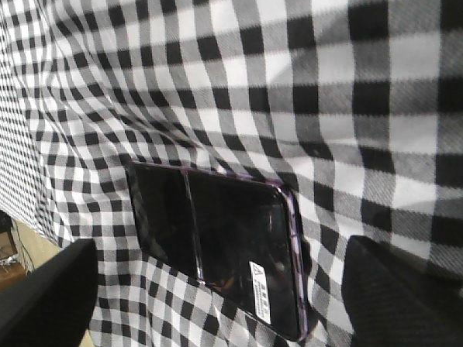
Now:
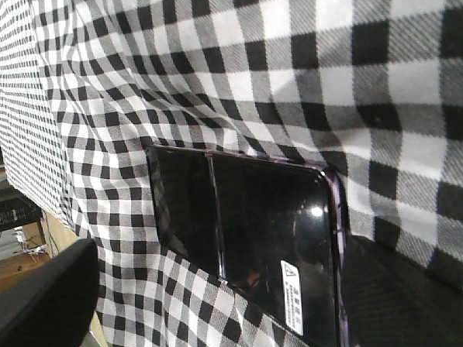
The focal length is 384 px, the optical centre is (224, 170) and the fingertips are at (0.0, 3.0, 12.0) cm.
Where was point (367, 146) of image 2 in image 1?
[311, 170]
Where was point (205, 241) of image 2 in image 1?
[183, 247]
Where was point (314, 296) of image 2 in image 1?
[278, 290]
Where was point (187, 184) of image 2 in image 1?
[164, 196]
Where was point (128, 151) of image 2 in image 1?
[108, 167]
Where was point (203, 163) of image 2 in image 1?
[179, 179]
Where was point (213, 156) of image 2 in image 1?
[188, 173]
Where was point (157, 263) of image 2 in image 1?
[140, 269]
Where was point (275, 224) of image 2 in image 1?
[244, 231]
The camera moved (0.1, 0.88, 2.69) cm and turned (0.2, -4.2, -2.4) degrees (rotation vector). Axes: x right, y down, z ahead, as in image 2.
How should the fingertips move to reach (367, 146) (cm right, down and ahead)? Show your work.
In image 1: (311, 170)
Lens distortion: small
With the camera's turn undone = (311, 170) rotated by (-0.2, 4.2, 2.4) degrees = (341, 176)
Disparity in y = 176 − 146 = 30 px
Pixels from centre = 176 − 170 = 6 px
Depth = (focal length × move down − pixels from centre × move ahead) ÷ disparity = (384 × 0.88 − 6 × 2.69) ÷ 30 = (337.92 − 16.14) ÷ 30 = 321.78 ÷ 30 = 10.7 cm
Right of the camera = (x − centre x) × depth ÷ focal length = (367 − 224) × 10.7 ÷ 384 = 4.0 cm
Down from the camera = (y − centre y) × depth ÷ focal length = (146 − 170) × 10.7 ÷ 384 = -0.7 cm
Offset = (right, down, depth) − fingertips = (4.0, -0.7, 10.7) − (0.0, 3.0, 12.0) = (4.0, -3.7, -1.3) cm
Between the fingers? no
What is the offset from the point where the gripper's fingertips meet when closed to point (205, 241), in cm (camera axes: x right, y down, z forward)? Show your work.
In image 1: (183, 247)
Lens distortion: small
With the camera's turn undone = (183, 247) rotated by (-0.2, 4.2, 2.4) degrees = (208, 247)
Disparity in y = 247 − 241 = 6 px, too small to triangulate
Depth ≈ 21.2 cm
Right of the camera = (x − centre x) × depth ÷ focal length = (205 − 224) × 21.2 ÷ 384 = -1.0 cm
Down from the camera = (y − centre y) × depth ÷ focal length = (241 − 170) × 21.2 ÷ 384 = 3.9 cm
Offset = (right, down, depth) − fingertips = (-1.0, 3.9, 21.2) − (0.0, 3.0, 12.0) = (-1.0, 0.9, 9.2) cm
Between the fingers? no
